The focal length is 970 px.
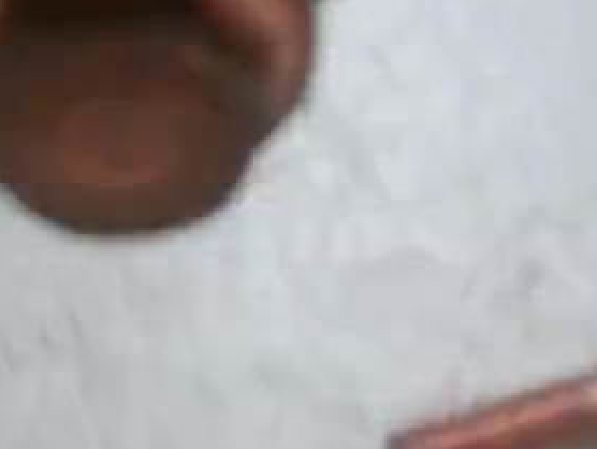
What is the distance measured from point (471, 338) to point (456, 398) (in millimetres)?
17

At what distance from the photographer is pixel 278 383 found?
27.2 cm

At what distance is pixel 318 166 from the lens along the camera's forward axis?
26.6cm

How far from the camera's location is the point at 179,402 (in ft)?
0.892

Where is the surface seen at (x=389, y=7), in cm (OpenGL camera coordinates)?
(2.3, 5.6, -26.2)

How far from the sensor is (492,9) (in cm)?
26.3

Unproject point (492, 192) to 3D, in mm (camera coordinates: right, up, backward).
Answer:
(50, 8, -269)

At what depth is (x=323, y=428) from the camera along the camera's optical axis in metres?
0.274

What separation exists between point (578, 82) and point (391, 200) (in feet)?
0.181

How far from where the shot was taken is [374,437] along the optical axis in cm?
27.5

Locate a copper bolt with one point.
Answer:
(114,59)

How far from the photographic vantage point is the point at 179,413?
0.893ft

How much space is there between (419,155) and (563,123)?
3.7 centimetres

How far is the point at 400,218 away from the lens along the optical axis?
0.881 feet

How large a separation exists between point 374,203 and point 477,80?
0.134 ft
